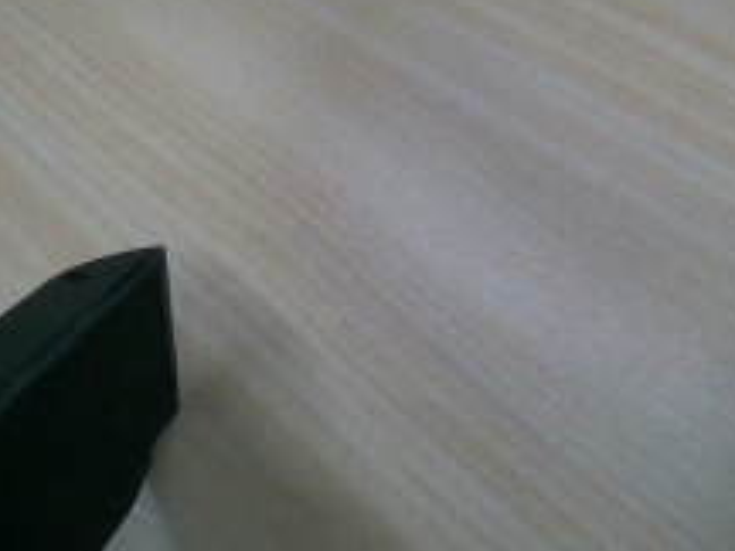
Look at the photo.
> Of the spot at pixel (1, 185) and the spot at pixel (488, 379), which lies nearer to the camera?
The spot at pixel (488, 379), it seems.
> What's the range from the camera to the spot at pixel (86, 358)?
6.8 centimeters, roughly.
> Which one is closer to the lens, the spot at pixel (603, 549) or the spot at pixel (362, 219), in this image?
Closer: the spot at pixel (603, 549)
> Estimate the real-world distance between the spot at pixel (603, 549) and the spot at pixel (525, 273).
approx 3.8 centimeters
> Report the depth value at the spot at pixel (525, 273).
10.6 centimeters.
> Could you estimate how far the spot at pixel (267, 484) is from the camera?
It's about 9.9 centimeters away.
